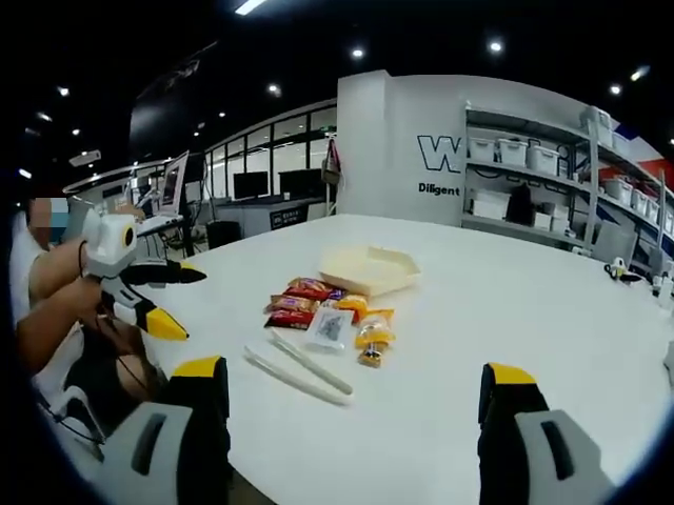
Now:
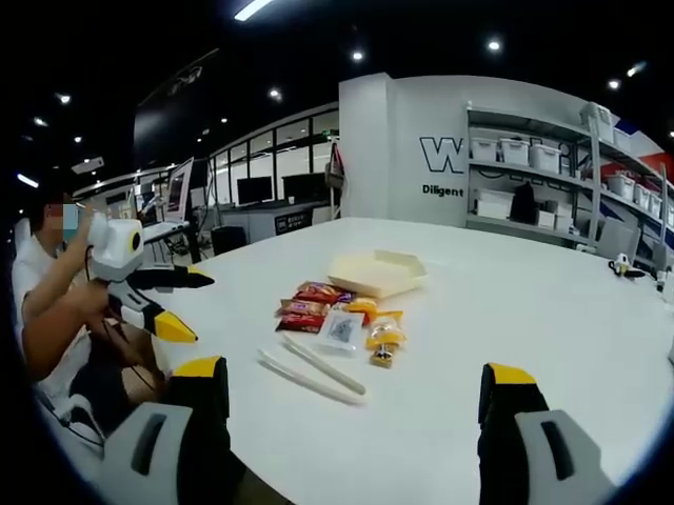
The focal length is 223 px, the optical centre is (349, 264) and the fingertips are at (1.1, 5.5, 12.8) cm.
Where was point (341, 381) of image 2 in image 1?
[328, 381]
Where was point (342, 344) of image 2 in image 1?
[331, 342]
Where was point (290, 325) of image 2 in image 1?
[278, 321]
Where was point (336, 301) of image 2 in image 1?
[326, 298]
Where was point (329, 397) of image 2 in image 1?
[315, 396]
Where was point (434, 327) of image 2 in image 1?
[425, 327]
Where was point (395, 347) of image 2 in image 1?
[384, 346]
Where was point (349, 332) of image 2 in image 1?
[337, 330]
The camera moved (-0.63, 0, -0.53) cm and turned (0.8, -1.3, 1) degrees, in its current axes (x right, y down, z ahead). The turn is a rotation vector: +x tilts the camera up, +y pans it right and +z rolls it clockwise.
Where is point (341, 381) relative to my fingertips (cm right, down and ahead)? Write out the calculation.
Match in image 1: (328, 381)
Lens distortion: small
Without the rotation = (328, 381) rotated by (-0.8, 1.3, -1) degrees = (335, 385)
Shift in x = 335 - 341 = -6 px, too small to triangulate
Depth by eye ≈ 22.3 cm
Right of the camera ≈ -0.9 cm
Down from the camera ≈ 13.1 cm
From the fingertips = (right, down, depth) - fingertips = (-0.9, 13.1, 22.3) - (1.1, 5.5, 12.8) = (-2.0, 7.6, 9.5) cm
Would the fingertips close on that exact spot? no
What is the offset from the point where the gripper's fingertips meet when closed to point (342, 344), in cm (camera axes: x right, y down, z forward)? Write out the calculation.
Match in image 1: (331, 342)
Lens distortion: small
Without the rotation = (331, 342) rotated by (-0.8, 1.3, -1) degrees = (337, 346)
Shift in x = 337 - 342 = -5 px, too small to triangulate
Depth by eye ≈ 26.9 cm
Right of the camera ≈ -0.9 cm
Down from the camera ≈ 10.2 cm
From the fingertips = (right, down, depth) - fingertips = (-0.9, 10.2, 26.9) - (1.1, 5.5, 12.8) = (-2.0, 4.7, 14.1) cm
Would the fingertips close on that exact spot? no
